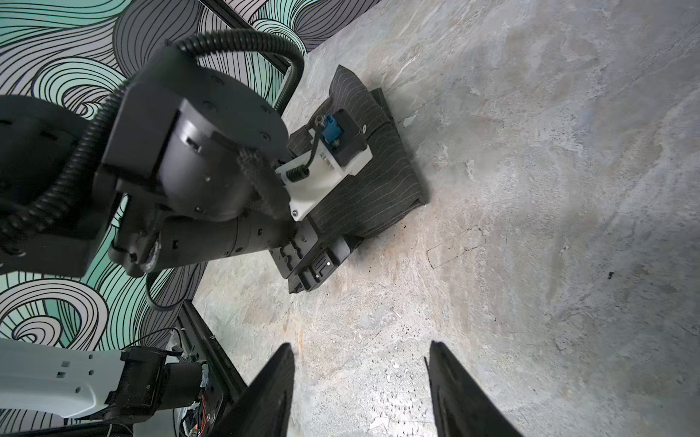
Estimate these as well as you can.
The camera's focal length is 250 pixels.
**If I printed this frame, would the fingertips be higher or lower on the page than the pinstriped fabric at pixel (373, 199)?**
Lower

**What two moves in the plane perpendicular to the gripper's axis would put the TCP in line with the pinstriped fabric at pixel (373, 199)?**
Right by 2.2 centimeters and down by 2.8 centimeters

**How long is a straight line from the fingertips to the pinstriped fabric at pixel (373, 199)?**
Approx. 20.9 centimeters

